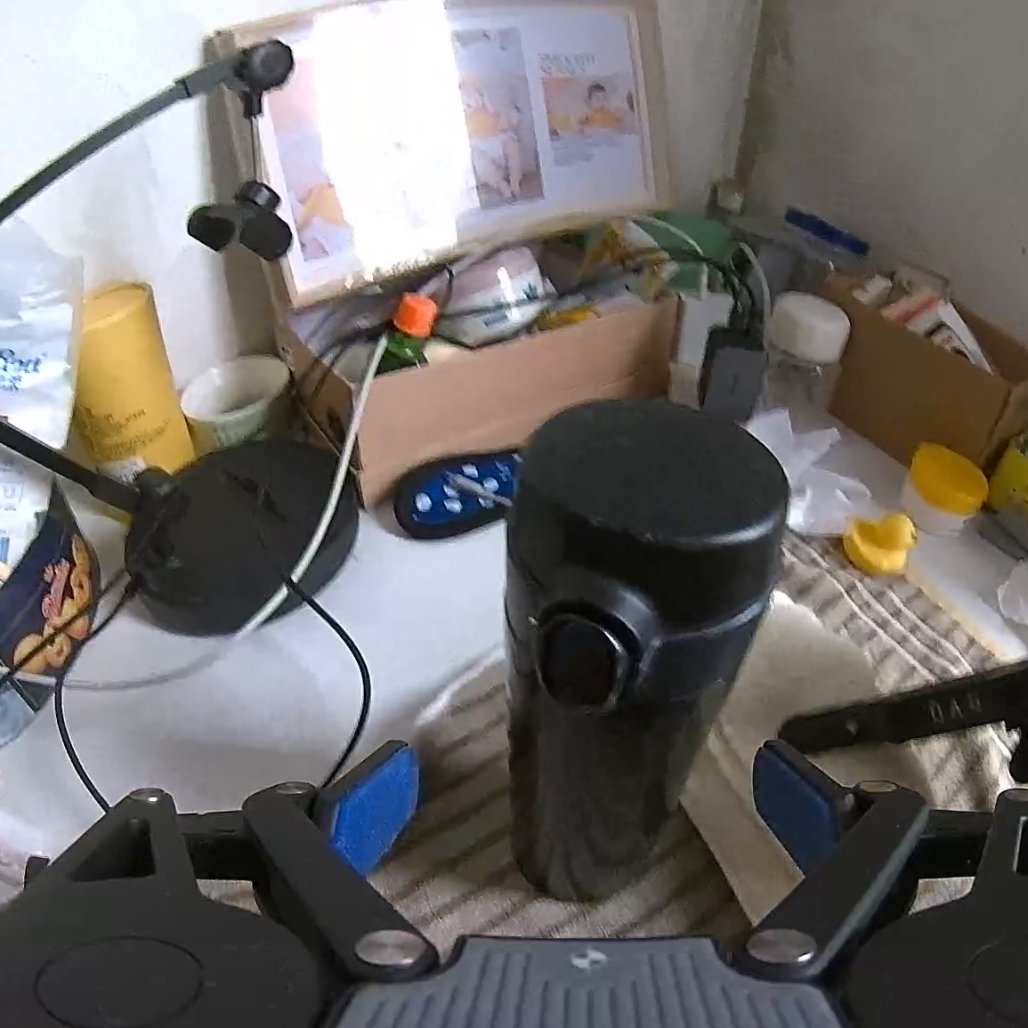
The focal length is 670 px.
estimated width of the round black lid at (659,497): 0.05m
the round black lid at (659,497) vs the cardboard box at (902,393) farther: the cardboard box
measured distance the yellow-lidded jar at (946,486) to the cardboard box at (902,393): 0.09m
